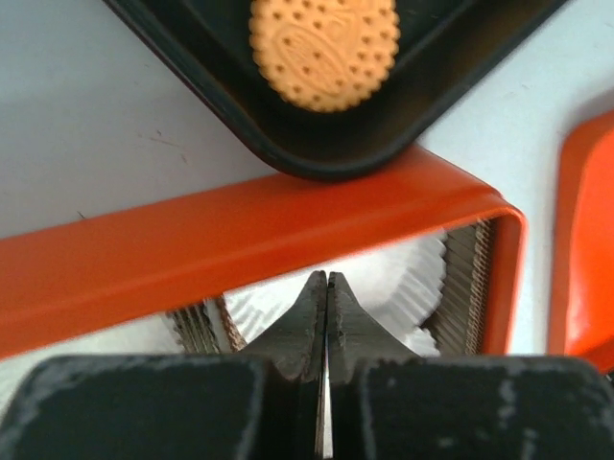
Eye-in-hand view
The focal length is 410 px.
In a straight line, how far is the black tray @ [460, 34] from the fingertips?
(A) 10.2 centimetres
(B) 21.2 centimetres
A
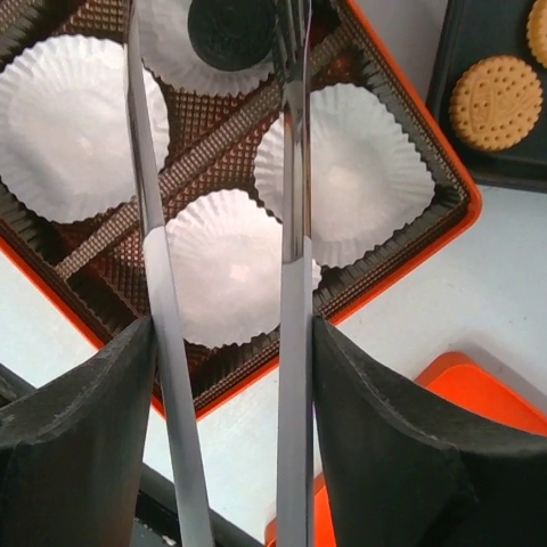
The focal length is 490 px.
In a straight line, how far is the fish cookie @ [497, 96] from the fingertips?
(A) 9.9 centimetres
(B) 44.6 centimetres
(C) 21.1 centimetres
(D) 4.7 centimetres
C
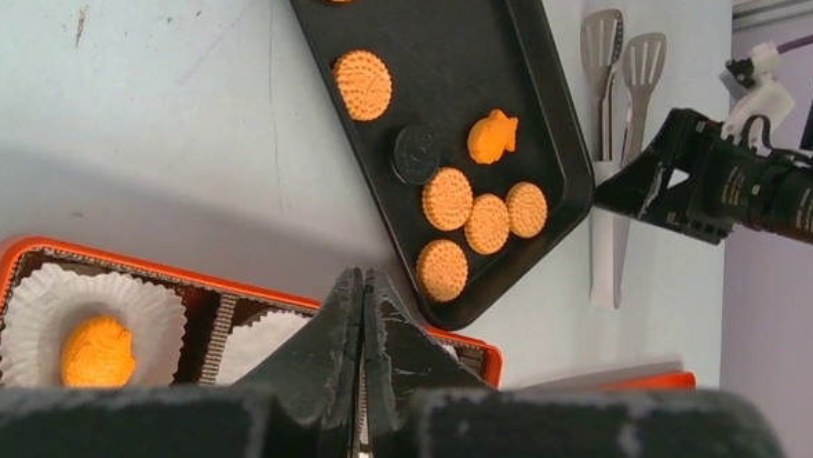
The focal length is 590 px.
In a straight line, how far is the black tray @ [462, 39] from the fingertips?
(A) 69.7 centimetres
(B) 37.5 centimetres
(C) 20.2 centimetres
B
